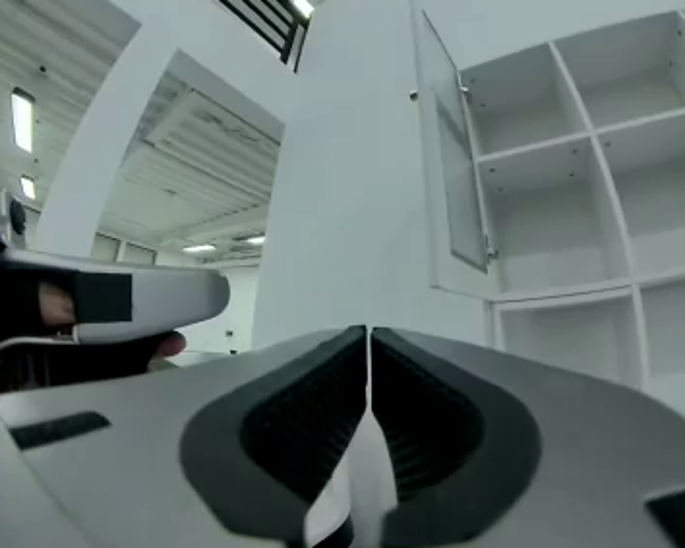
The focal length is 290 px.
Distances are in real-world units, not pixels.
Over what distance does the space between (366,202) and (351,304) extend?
0.408 meters

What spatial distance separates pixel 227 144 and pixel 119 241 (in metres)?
5.164

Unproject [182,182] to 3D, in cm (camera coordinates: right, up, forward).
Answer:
(-192.3, 98.9, 316.6)

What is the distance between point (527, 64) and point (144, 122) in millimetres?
2634

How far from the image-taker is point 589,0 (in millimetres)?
585

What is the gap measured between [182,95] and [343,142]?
1.170 m

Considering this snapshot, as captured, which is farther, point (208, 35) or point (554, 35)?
point (208, 35)

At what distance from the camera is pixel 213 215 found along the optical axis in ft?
14.268

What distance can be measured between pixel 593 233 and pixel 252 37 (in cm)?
201.6

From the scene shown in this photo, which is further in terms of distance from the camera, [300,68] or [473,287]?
[300,68]

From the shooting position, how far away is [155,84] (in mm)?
1004

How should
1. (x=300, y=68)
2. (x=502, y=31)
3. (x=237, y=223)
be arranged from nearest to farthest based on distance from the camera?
(x=502, y=31) < (x=300, y=68) < (x=237, y=223)

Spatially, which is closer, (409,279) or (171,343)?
(171,343)

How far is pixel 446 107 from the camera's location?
0.445 metres

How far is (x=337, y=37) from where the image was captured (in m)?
1.521

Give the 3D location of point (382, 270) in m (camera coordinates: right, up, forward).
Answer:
(0.142, 0.012, 1.060)

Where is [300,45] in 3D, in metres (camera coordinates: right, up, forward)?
(-0.384, 1.821, 1.900)

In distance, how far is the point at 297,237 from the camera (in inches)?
53.94

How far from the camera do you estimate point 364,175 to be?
1177mm

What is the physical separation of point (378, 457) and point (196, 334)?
759.2cm

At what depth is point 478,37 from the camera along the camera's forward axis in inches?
35.37

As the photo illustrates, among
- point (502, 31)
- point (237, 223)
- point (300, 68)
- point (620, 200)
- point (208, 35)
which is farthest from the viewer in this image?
point (237, 223)

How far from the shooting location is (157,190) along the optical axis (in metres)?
3.491
